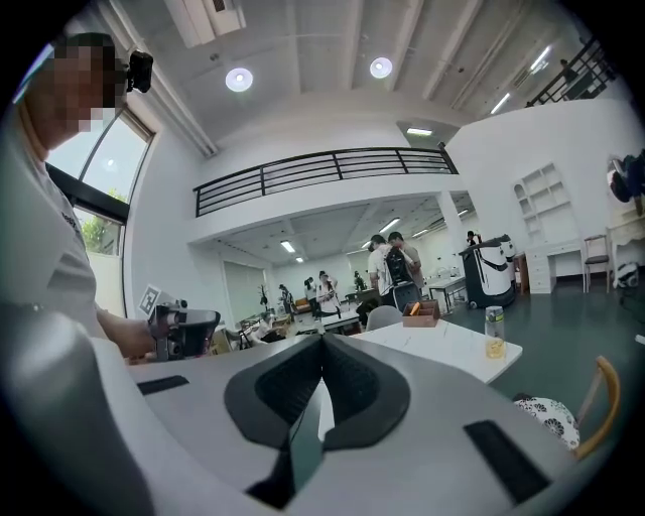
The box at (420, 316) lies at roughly 0.74 meters from the camera.
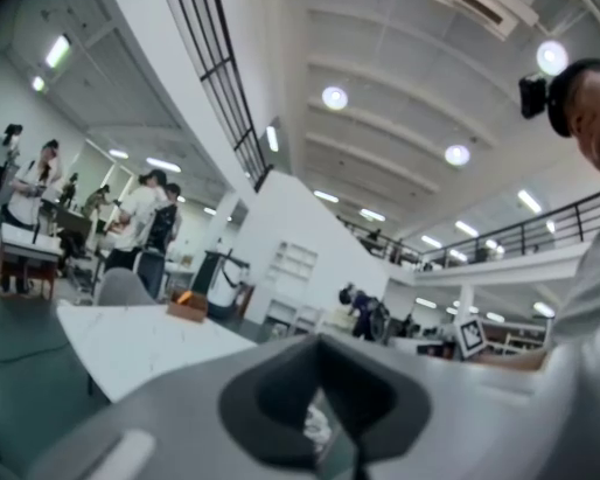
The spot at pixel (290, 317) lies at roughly 3.72 meters from the camera.
